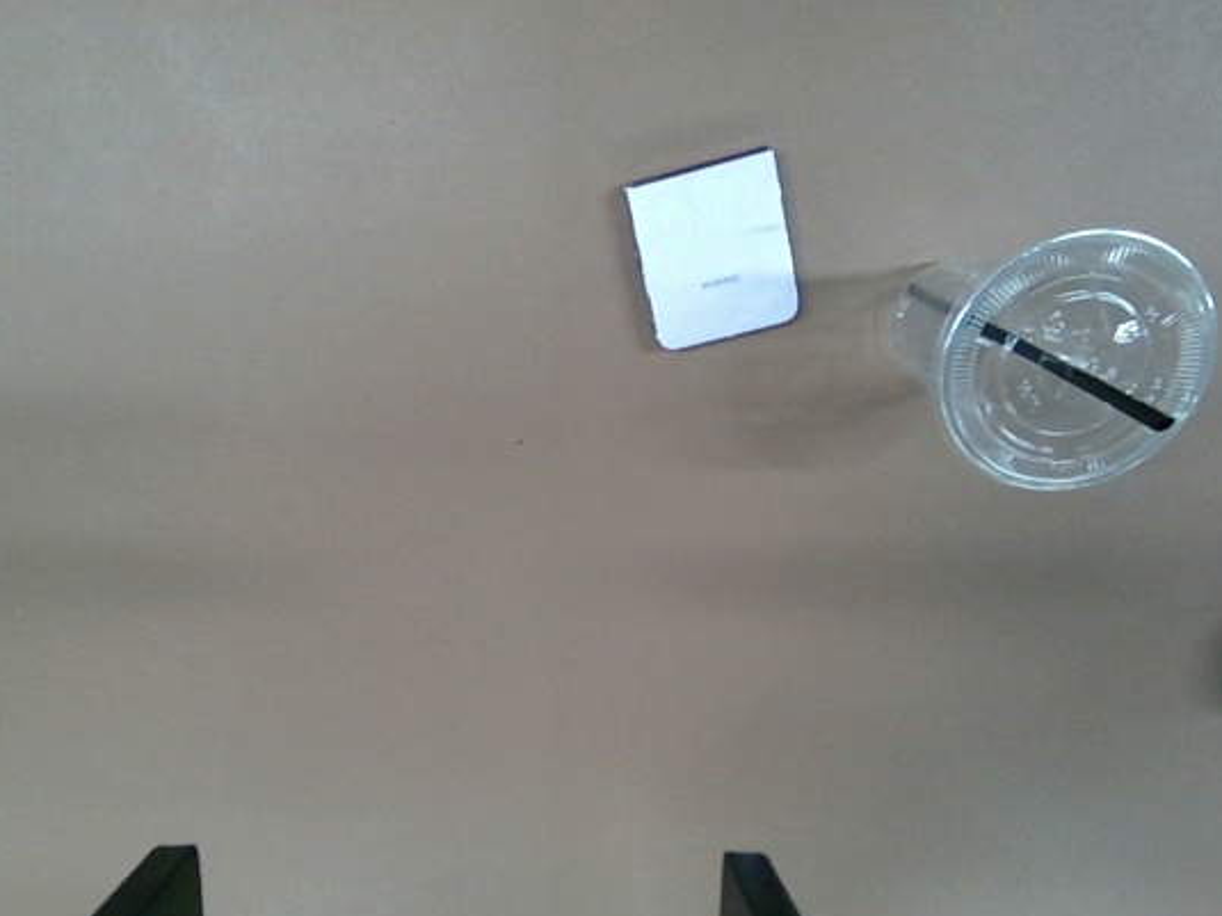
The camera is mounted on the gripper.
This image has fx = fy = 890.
teleop here, will the phone at x=709, y=245 fit between the pads at 200 mm open? Answer yes or no.
Answer:
Yes
Find the depth of the phone at x=709, y=245. Reply in plain English.
Answer:
About 452 mm.
